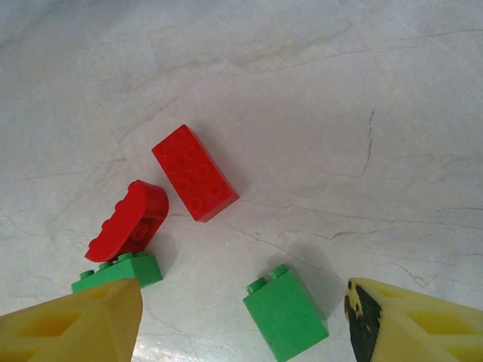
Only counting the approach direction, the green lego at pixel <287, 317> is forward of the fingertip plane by 43 mm.
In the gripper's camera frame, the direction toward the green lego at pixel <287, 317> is down.
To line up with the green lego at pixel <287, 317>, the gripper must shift right.
